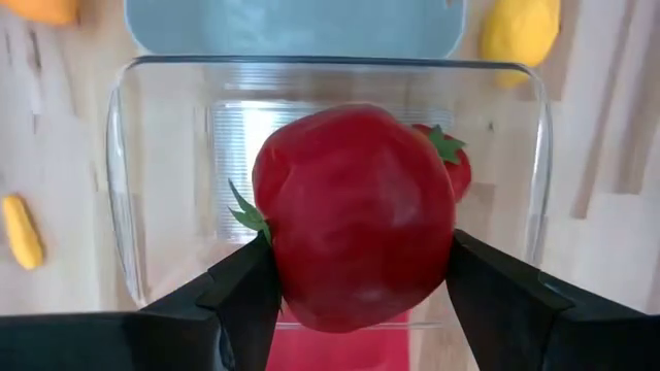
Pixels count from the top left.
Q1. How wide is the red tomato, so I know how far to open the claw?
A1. 5.1 centimeters

